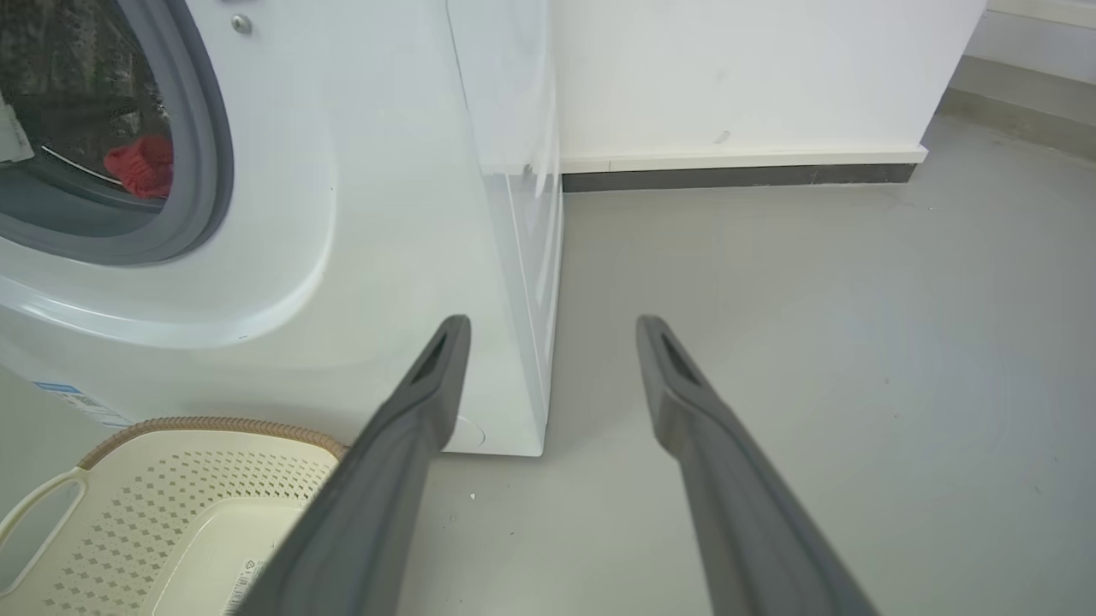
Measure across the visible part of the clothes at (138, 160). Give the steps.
Physical size ≈ 5.0 cm
Edge pixels: (138, 137), (138, 198)
Size in pixels = 198 − 137 = 61 px
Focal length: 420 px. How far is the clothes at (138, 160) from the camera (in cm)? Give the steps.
Depth = focal length × physical size / size in pixels = 420 × 5.0 / 61 = 34.4 cm
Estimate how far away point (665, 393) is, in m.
0.088
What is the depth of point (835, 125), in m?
0.745
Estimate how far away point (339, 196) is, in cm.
23.2
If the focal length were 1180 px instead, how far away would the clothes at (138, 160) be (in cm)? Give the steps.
Depth = focal length × physical size / size in pixels = 1180 × 5.0 / 61 = 96.7 cm
